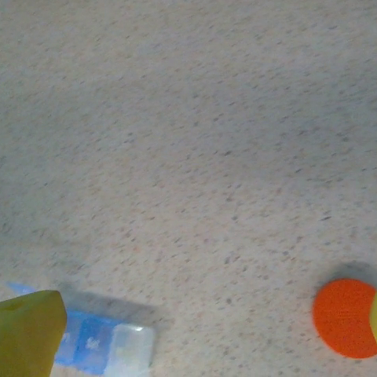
Input: how far do I still have to push forward to be even with the orange cap at [344, 317]
Report lengths in metres. Answer in JSON.
Output: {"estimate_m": 0.08}
Input: What is the current distance between the fingertips and the pill box at [105, 345]? Report lengths in metres. Answer in JSON.
Output: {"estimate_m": 0.19}
Input: In the gripper's frame, where vertically is the orange cap at [344, 317] compared with the gripper's line of pointing? Report lengths in metres. Answer in JSON. Positive means down.
Output: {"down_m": 0.10}
Input: Is the gripper to the left of the orange cap at [344, 317] in the image? Answer in JSON.
Output: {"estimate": true}
